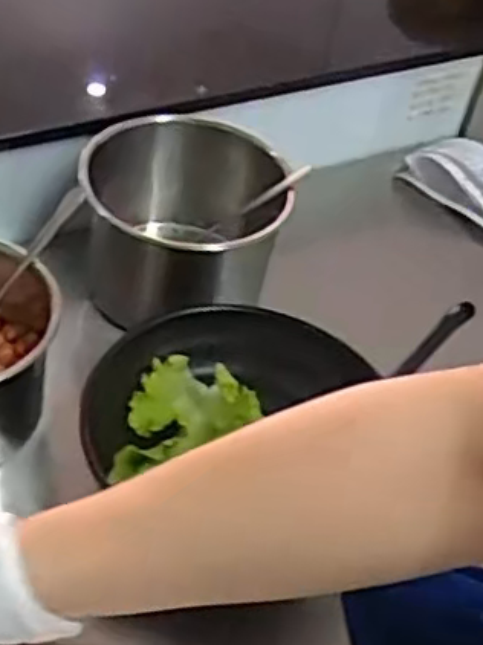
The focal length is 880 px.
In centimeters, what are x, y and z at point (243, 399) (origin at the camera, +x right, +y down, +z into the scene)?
(0.1, 4.6, 52.6)

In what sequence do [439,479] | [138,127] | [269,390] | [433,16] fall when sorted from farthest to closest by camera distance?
[433,16], [138,127], [269,390], [439,479]

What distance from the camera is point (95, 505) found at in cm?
34.4

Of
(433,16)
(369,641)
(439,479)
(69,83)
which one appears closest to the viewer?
(439,479)

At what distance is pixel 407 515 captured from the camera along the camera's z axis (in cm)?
33.9

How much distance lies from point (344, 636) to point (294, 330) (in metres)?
0.200

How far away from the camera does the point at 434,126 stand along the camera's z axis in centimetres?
90.3

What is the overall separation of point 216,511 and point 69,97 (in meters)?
1.141

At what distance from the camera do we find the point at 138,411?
541 mm

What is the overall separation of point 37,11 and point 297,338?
763 mm

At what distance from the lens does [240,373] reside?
601 mm

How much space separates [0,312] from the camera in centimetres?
61.0

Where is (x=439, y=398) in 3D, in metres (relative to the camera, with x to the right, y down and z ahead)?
(0.074, 0.028, 0.339)

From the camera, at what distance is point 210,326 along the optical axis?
0.587 meters

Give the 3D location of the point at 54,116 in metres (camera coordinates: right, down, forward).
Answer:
(-0.302, -0.331, 1.405)

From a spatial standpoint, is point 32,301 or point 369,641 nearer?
point 369,641

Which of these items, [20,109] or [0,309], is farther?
[20,109]

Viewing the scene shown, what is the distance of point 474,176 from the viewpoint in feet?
2.684

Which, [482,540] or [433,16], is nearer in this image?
[482,540]

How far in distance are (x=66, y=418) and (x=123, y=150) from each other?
8.36 inches

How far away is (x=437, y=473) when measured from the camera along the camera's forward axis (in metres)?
0.334

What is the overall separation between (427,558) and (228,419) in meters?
0.203

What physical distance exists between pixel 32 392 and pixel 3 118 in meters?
0.896
